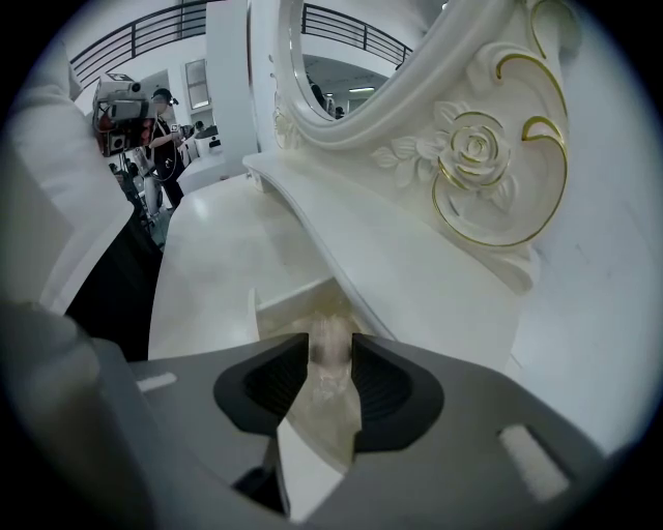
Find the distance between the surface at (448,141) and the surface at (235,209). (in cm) 46.6 cm
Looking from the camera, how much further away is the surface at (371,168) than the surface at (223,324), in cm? 3.0 cm
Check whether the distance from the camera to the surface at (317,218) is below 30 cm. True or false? true
